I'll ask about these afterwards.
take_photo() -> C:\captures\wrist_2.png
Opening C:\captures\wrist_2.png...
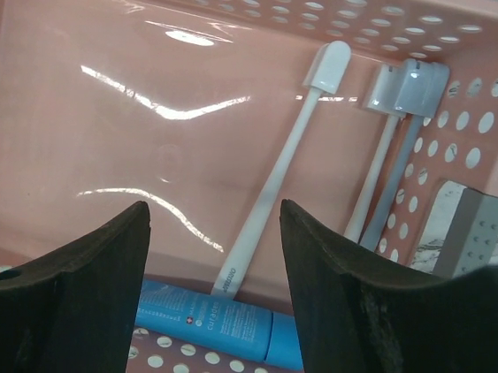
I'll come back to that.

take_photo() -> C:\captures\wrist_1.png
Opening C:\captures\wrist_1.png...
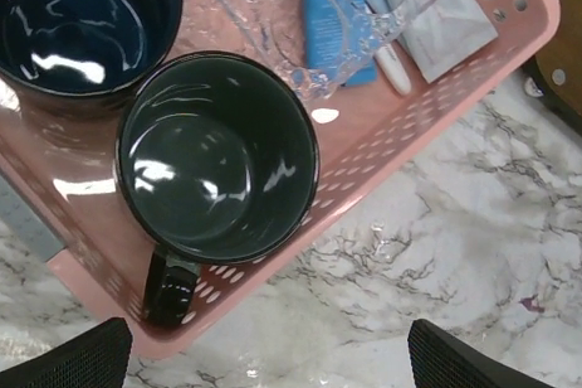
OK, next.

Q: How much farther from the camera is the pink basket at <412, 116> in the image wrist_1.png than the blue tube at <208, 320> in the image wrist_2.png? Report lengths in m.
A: 0.095 metres
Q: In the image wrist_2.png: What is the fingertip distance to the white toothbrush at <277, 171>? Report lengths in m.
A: 0.067 metres
